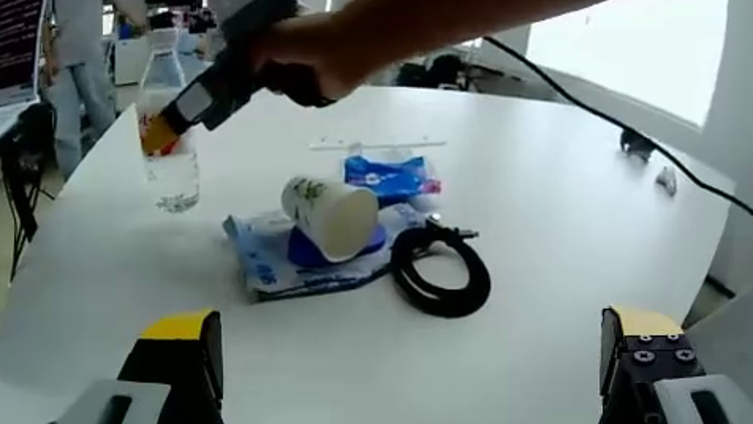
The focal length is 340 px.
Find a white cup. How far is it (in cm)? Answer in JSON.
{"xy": [334, 214], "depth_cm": 29.1}
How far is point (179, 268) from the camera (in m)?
0.26
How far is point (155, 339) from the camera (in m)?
0.07
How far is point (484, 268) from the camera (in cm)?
33.4
